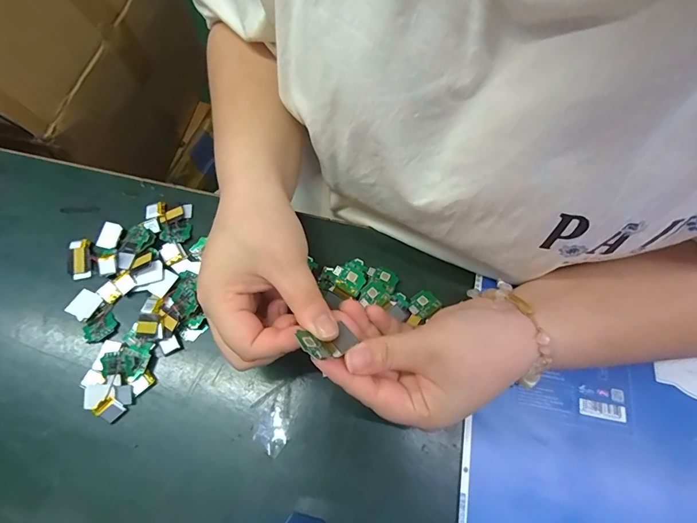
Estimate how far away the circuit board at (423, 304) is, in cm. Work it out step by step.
Edge pixels: (411, 314), (434, 295)
Actual span ≈ 2.4 cm
Span in pixels = √((434 - 411)² + (314 - 295)²) = 30 px
Focal length ≈ 390 px
Distance = focal length · actual span / span in pixels = 390 · 2.4 / 30 = 31.2 cm
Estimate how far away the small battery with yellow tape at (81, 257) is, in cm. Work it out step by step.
Edge pixels: (79, 240), (83, 279)
Actual span ≈ 3.3 cm
Span in pixels = √((83 - 79)² + (279 - 240)²) = 39 px
Distance = focal length · actual span / span in pixels = 390 · 3.3 / 39 = 33.0 cm
